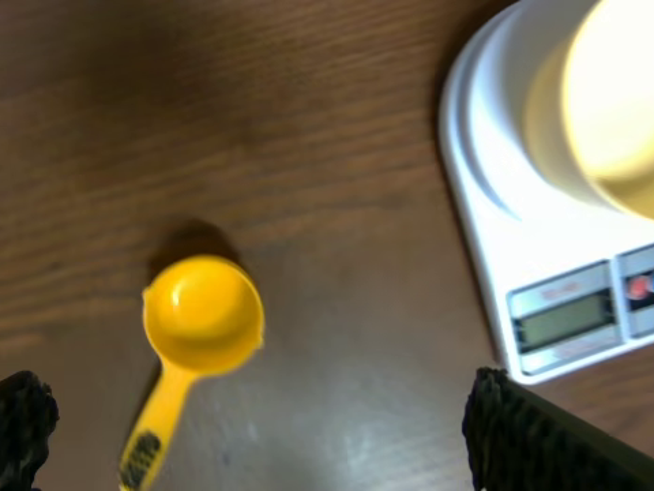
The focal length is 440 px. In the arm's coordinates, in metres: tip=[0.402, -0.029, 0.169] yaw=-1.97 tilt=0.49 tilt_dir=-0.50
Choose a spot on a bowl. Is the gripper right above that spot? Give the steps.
Bowl: at (642, 109)
Going straight down, the gripper lands at: (245, 311)
Offset right in the image ≈ 0.215 m
Offset up in the image ≈ 0.116 m
Image right, in the arm's axes = (cos(yaw), sin(yaw)) = (cos(-1.97), sin(-1.97)) = (-0.389, -0.921)
Image up, in the arm's axes = (-sin(yaw), cos(yaw)) = (0.921, -0.389)
Move = offset right × image right + offset up × image up = 0.215 × (-0.389, -0.921) + 0.116 × (0.921, -0.389) = (0.023, -0.243) m
Goal = tip + move = (0.402, -0.029) + (0.023, -0.243) = (0.425, -0.272) m
Length of the move = √(0.023² + (-0.243)²) = 0.244 m
Lined up (within 0.02 m)? 0.244 ≥ 0.02, so no
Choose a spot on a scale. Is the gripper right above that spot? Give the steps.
Scale: at (492, 274)
Going straight down, the gripper lands at: (245, 311)
Offset right in the image ≈ 0.145 m
Offset up in the image ≈ 0.024 m
Image right, in the arm's axes = (cos(yaw), sin(yaw)) = (cos(-1.97), sin(-1.97)) = (-0.389, -0.921)
Image up, in the arm's axes = (-sin(yaw), cos(yaw)) = (0.921, -0.389)
Move = offset right × image right + offset up × image up = 0.145 × (-0.389, -0.921) + 0.024 × (0.921, -0.389) = (-0.034, -0.143) m
Goal = tip + move = (0.402, -0.029) + (-0.034, -0.143) = (0.368, -0.172) m
Length of the move = √((-0.034)² + (-0.143)²) = 0.147 m
Lined up (within 0.02 m)? 0.147 ≥ 0.02, so no
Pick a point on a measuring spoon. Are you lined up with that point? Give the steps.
Measuring spoon: at (203, 314)
Going straight down, the gripper lands at: (245, 311)
Offset right in the image ≈ -0.025 m
Offset up in the image ≈ -0.002 m
Image right, in the arm's axes = (cos(yaw), sin(yaw)) = (cos(-1.97), sin(-1.97)) = (-0.389, -0.921)
Image up, in the arm's axes = (-sin(yaw), cos(yaw)) = (0.921, -0.389)
Move = offset right × image right + offset up × image up = -0.025 × (-0.389, -0.921) + (-0.002) × (0.921, -0.389) = (0.008, 0.024) m
Goal = tip + move = (0.402, -0.029) + (0.008, 0.024) = (0.410, -0.005) m
Length of the move = √(0.008² + 0.024²) = 0.025 m
Lined up (within 0.02 m)? 0.025 ≥ 0.02, so no
